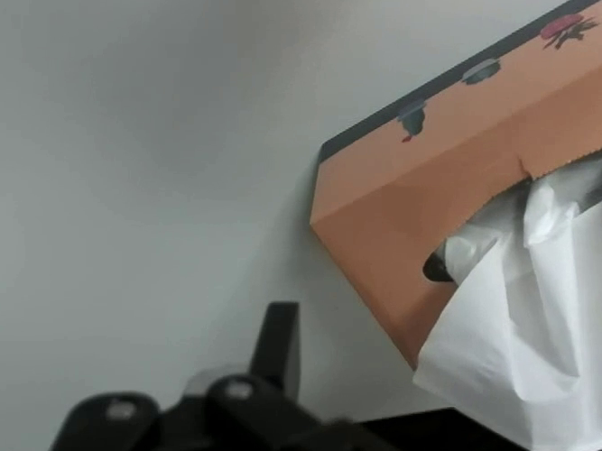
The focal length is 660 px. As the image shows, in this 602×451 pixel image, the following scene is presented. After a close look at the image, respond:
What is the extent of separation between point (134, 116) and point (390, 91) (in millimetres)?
175

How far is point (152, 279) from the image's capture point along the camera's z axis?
52.9 centimetres

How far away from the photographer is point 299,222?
19.48 inches

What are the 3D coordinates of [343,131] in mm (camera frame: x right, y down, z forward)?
(30, -65, 459)

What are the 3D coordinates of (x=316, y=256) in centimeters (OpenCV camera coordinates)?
(1.2, 2.4, 50.8)

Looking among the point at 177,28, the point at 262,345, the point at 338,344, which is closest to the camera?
the point at 262,345

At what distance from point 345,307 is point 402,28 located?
218 millimetres

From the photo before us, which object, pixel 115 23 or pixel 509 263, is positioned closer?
pixel 509 263

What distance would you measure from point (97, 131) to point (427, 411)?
13.93 inches

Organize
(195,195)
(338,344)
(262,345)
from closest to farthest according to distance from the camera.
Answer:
(262,345) → (195,195) → (338,344)

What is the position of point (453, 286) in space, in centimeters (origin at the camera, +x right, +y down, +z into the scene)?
(8.5, 3.4, 36.3)

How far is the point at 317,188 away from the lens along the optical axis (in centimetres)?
39.5

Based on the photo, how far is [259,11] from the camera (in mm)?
428

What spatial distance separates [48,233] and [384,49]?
0.285m

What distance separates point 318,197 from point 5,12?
23.5 centimetres

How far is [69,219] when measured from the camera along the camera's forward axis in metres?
0.509

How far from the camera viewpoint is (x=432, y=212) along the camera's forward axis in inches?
13.47

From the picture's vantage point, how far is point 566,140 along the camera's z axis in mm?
318

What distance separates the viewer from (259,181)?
1.583ft

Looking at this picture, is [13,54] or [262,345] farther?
[13,54]

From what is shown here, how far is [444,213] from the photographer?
1.120ft

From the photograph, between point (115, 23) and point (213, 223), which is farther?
point (213, 223)

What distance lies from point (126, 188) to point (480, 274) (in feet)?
0.946
